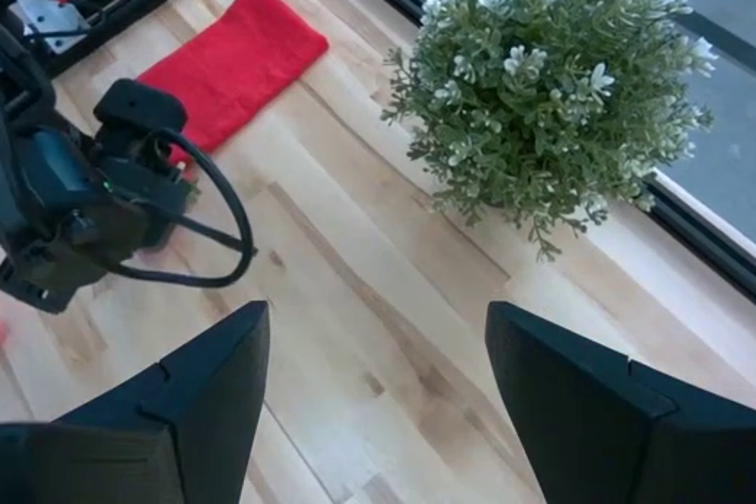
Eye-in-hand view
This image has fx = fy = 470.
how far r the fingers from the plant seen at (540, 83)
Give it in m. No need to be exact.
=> Around 0.21 metres
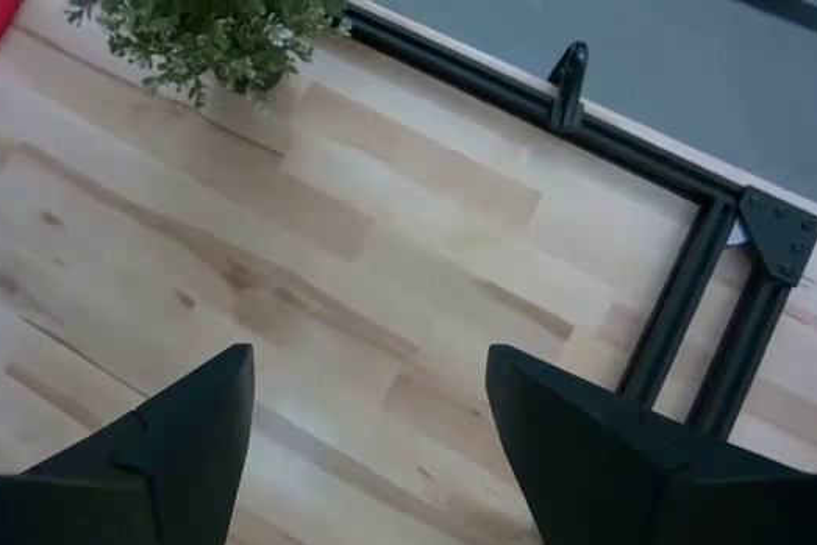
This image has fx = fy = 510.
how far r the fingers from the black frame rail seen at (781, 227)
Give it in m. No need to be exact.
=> Around 0.44 metres
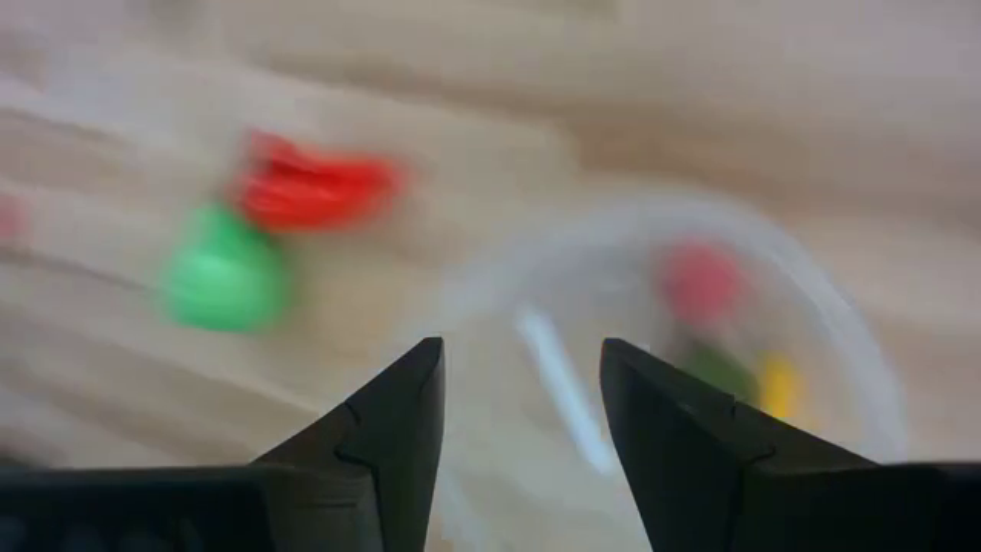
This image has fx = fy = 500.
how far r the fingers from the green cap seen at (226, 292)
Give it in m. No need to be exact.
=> Around 0.18 metres
